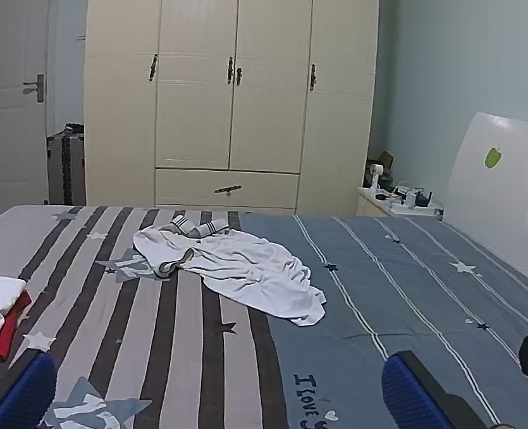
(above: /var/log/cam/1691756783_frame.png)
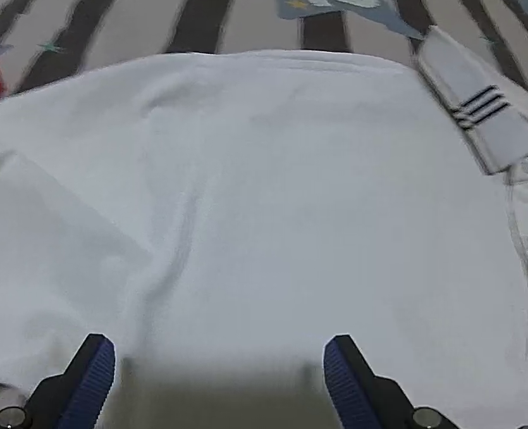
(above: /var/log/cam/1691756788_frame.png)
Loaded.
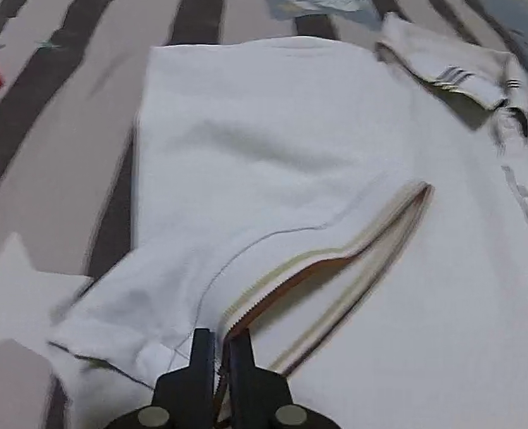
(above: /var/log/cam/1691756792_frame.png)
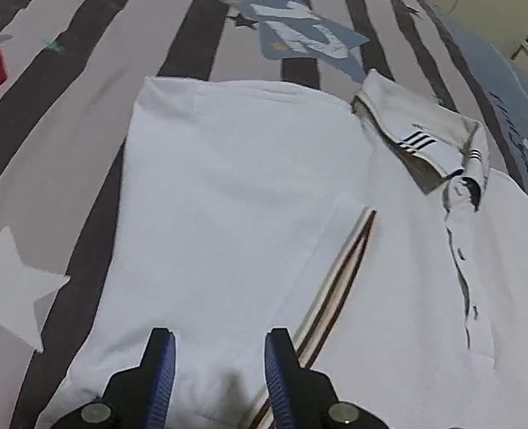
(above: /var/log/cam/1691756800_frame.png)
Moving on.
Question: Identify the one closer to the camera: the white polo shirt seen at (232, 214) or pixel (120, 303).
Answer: Pixel (120, 303).

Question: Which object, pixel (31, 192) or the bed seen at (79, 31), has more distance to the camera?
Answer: The bed seen at (79, 31).

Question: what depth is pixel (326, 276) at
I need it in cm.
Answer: Approximately 22 centimetres.

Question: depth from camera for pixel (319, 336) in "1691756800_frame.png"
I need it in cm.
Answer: Approximately 20 centimetres.

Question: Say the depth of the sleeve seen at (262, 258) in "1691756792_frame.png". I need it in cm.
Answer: Approximately 15 centimetres.

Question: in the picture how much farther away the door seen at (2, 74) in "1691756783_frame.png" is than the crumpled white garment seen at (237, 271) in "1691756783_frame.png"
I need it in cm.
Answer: Approximately 115 centimetres.

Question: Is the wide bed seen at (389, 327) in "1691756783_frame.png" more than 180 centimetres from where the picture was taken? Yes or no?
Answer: No.

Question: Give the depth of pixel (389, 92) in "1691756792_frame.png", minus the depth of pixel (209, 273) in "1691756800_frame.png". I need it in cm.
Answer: 6 centimetres.

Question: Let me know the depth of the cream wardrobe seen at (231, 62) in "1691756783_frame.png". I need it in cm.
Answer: Approximately 186 centimetres.

